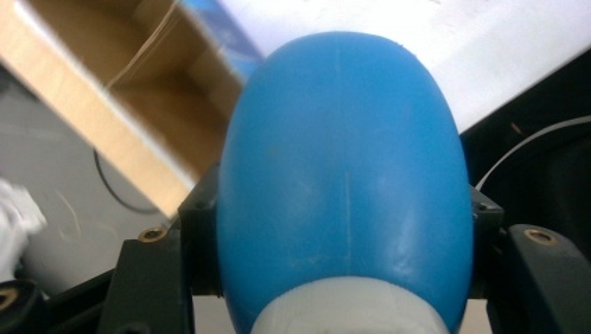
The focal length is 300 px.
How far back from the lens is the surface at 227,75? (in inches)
About 15.5 in
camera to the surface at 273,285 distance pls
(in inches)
About 2.4 in
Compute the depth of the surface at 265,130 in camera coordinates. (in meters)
About 0.070 m
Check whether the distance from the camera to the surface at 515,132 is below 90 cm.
Yep
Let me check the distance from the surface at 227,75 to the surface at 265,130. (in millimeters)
About 351 mm
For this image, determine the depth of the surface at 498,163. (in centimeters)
About 47.9 cm
